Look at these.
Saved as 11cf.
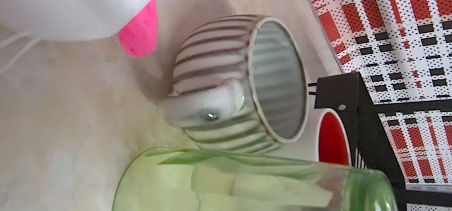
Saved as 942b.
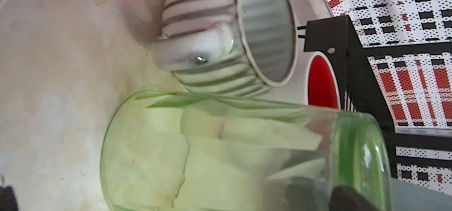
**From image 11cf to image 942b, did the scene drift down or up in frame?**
up

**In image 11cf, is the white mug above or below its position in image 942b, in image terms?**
below

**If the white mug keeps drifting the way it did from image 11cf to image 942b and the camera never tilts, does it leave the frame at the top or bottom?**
top

